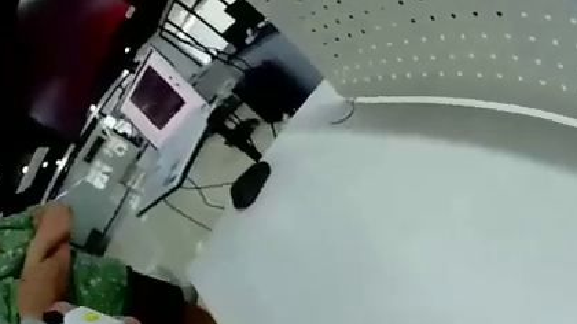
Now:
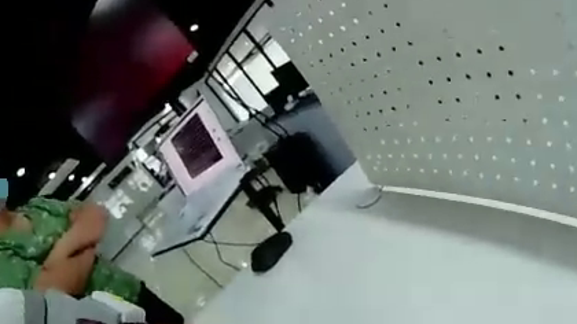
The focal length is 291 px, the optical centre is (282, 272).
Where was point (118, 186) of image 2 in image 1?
[94, 157]
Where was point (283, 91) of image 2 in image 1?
[241, 26]
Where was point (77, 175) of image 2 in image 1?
[50, 160]
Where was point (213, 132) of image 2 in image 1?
[170, 79]
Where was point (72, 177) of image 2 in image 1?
[45, 164]
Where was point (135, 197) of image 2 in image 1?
[113, 163]
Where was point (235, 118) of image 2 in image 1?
[198, 63]
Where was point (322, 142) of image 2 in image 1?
[287, 64]
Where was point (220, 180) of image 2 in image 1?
[187, 125]
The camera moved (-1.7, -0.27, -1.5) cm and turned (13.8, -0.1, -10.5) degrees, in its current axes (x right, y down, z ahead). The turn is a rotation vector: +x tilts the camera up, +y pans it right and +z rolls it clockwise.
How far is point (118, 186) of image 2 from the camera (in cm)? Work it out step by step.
Same point in image 1: (94, 157)
Lens distortion: too large to triangulate
Depth ≈ 507.3 cm
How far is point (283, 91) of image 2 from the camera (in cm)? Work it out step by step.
Same point in image 1: (241, 26)
Lens distortion: too large to triangulate
Depth ≈ 246.4 cm
